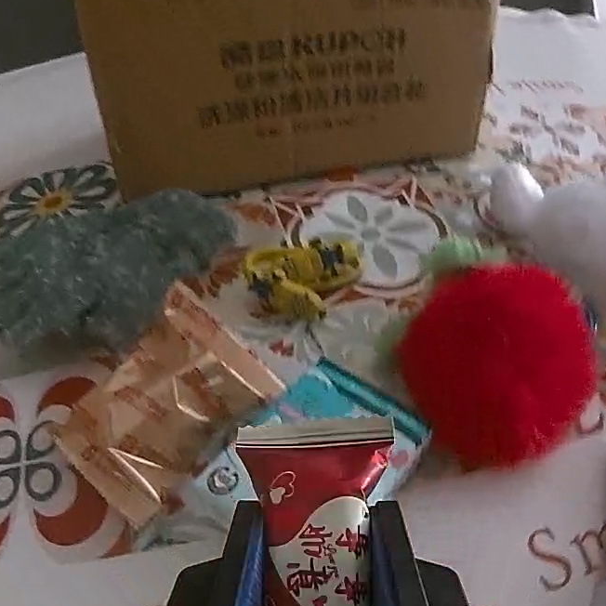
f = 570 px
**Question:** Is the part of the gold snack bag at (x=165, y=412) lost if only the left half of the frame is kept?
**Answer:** no

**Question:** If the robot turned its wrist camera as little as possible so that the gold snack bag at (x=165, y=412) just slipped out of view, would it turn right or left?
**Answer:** right

